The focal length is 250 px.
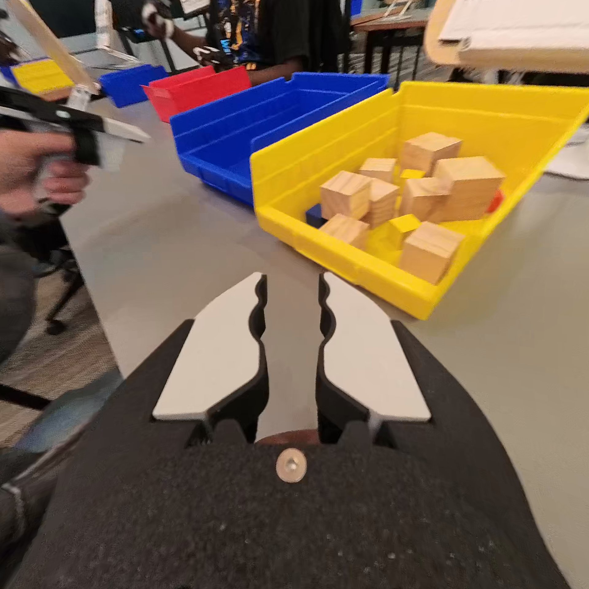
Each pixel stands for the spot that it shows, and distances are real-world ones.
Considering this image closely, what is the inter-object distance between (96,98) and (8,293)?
159.1 centimetres

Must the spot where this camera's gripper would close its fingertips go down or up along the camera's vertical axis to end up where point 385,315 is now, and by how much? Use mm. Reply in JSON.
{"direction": "down", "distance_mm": 18}

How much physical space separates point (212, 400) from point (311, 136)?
0.30 meters

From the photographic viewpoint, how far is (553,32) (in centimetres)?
26.9

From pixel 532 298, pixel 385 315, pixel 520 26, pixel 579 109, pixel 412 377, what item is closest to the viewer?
pixel 412 377

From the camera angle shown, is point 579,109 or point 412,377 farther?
point 579,109

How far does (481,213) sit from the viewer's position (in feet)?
0.94

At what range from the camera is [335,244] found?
22.3 cm

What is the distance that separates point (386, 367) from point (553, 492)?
0.526 feet

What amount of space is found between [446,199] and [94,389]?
0.48 m

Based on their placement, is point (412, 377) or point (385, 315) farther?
point (385, 315)

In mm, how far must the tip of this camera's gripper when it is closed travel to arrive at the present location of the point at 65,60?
1220

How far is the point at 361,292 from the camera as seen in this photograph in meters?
0.25

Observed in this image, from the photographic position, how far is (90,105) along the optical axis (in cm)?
119.4

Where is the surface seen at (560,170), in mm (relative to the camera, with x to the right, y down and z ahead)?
(360, -168, 334)

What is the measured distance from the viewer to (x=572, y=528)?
12.9cm

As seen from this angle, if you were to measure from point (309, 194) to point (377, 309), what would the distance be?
0.25 m

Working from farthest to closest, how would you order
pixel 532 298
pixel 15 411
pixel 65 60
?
pixel 15 411, pixel 65 60, pixel 532 298

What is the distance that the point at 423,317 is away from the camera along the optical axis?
189 mm

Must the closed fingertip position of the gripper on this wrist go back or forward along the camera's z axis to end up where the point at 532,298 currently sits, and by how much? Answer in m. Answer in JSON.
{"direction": "forward", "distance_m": 0.076}

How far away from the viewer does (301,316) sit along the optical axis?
23.7 cm

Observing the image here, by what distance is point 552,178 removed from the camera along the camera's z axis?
33.2cm

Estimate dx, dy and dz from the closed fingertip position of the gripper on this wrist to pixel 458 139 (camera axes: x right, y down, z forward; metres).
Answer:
(0.213, -0.190, 0.177)

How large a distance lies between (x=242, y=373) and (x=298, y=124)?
1.087 ft

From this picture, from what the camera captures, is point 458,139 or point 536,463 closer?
point 536,463

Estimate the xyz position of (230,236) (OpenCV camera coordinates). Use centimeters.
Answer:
(-8.7, -7.9, 33.7)

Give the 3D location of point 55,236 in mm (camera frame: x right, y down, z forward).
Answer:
(-981, -240, 1015)
